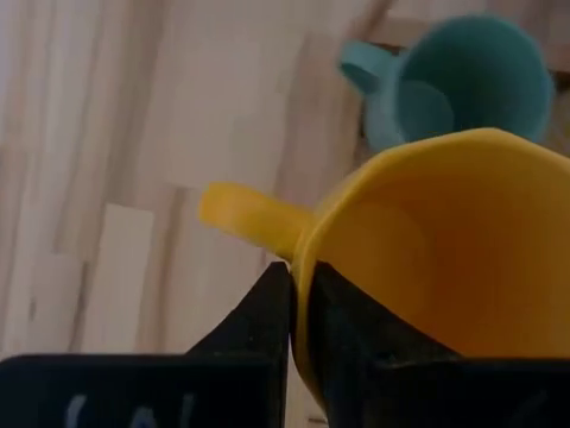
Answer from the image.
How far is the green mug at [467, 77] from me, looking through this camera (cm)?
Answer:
26.4 cm
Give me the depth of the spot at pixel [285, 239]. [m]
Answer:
0.105 m
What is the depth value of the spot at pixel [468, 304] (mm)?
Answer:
147 mm
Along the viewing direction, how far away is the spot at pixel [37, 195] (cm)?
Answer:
30.9 cm
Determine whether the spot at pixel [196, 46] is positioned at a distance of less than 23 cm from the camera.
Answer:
no
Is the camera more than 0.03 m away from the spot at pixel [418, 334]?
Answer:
yes
